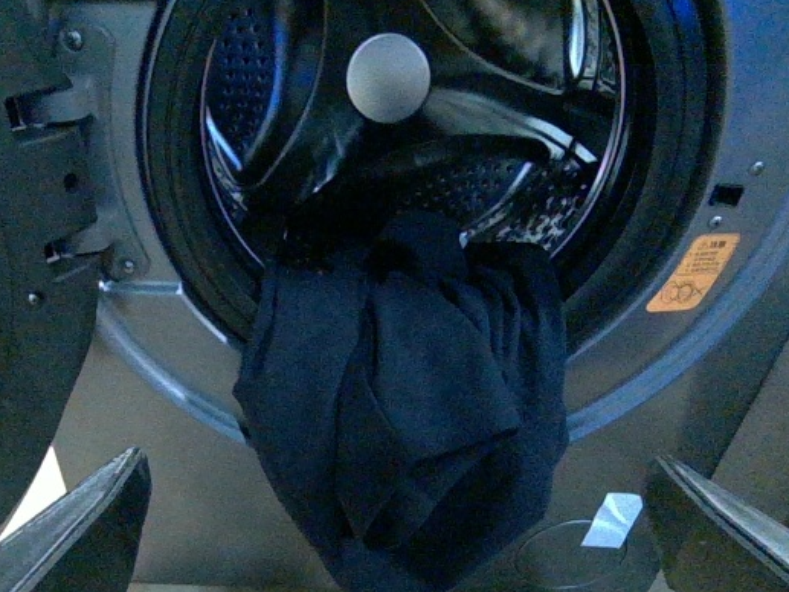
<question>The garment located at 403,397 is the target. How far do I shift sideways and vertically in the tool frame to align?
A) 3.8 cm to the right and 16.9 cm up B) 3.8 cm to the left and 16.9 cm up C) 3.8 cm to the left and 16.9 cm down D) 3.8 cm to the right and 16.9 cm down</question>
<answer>D</answer>
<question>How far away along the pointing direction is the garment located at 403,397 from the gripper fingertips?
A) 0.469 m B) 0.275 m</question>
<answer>B</answer>
